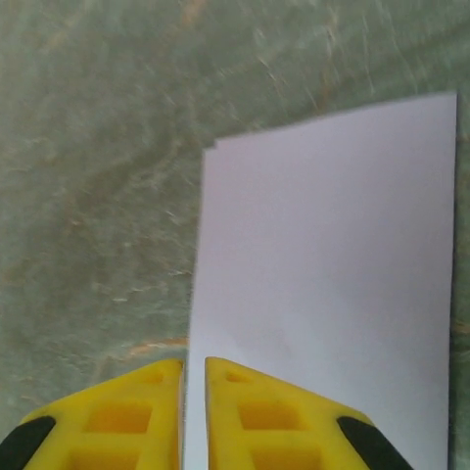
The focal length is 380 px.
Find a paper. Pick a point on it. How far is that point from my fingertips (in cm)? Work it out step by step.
Where the fingertips would meet: pixel (195, 375), depth: about 9.3 cm
Paper: pixel (323, 278), depth: about 13.5 cm
Forward = object depth - fingertip depth = 13.5 - 9.3 = 4.2 cm
Right of the fingertips: about 4.5 cm
Down from the fingertips: about -1.9 cm
Distance = sqrt(forward^2 + right^2 + down^2) = sqrt(4.2^2 + 4.5^2 + (-1.9)^2) = 6.4 cm
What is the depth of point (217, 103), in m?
0.179
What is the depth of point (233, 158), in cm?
16.9
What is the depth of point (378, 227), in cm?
12.4
